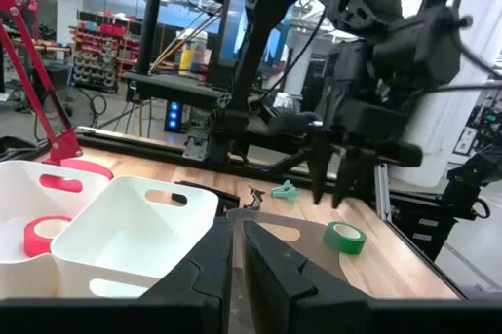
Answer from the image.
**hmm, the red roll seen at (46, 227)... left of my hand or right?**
left

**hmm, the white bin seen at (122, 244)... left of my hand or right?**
left

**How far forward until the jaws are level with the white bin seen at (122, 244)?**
Roughly 0.263 meters.

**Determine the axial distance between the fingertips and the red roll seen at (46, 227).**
About 0.224 meters.

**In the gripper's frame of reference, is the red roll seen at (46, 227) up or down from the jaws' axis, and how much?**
Down by 0.122 meters.

